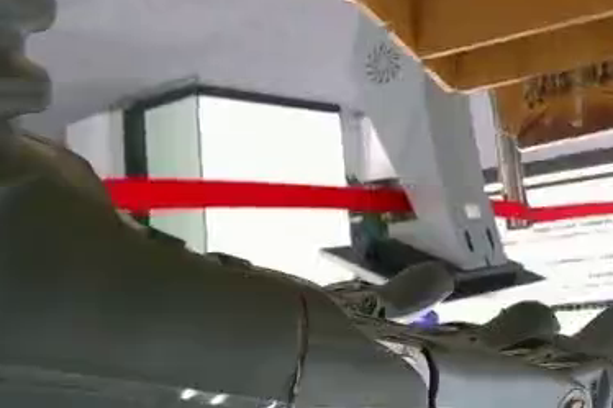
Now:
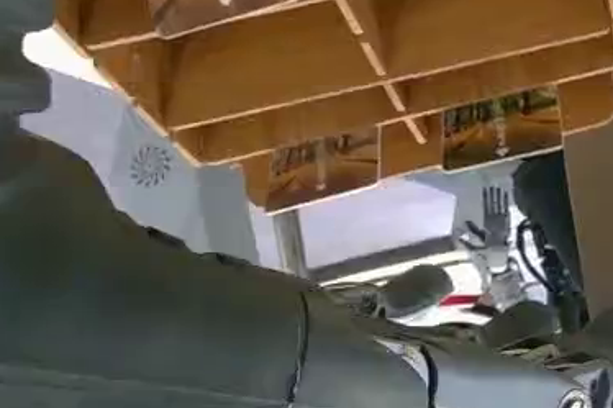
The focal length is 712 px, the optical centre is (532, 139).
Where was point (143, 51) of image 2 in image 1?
out of view
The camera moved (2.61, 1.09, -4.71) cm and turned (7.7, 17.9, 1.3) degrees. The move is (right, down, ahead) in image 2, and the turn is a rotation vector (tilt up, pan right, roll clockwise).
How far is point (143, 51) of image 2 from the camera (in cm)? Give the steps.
Match in image 1: out of view, so can't triangulate
Depth by eye ≈ 30.2 cm
